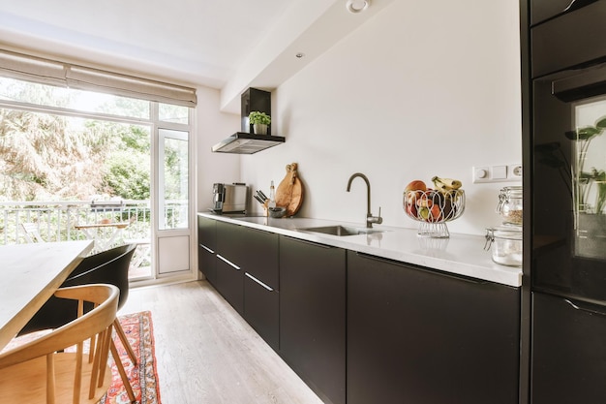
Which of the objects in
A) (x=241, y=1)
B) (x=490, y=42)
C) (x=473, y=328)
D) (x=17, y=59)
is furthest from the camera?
(x=17, y=59)

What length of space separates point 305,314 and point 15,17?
3.34 meters

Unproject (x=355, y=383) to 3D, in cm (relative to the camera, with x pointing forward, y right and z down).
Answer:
(116, 23, 77)

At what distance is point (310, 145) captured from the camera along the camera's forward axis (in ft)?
8.10

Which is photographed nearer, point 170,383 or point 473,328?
point 473,328

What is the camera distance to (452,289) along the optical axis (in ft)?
2.66

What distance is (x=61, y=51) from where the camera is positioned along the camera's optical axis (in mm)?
2764

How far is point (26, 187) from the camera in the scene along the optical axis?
4.29 meters

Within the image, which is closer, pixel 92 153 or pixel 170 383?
pixel 170 383

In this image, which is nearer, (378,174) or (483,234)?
(483,234)

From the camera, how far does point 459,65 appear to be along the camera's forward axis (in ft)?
4.47

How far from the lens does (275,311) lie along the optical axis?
1.76 metres

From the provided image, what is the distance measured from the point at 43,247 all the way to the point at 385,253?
1.90 m

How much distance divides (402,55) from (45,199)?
5.71m

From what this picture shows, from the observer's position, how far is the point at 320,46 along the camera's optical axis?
7.05 feet

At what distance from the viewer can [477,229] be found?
129 cm

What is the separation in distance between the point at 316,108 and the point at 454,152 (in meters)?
1.32

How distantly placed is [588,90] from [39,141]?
20.6 ft

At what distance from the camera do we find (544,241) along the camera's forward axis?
65 centimetres

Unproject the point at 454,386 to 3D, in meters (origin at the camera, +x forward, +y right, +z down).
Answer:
(0.80, 0.45, 0.55)

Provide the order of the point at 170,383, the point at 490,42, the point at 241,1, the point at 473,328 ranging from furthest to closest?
1. the point at 241,1
2. the point at 170,383
3. the point at 490,42
4. the point at 473,328

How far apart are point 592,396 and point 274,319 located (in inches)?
58.5

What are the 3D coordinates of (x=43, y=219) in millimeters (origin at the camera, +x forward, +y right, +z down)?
(3768, -3613, 242)
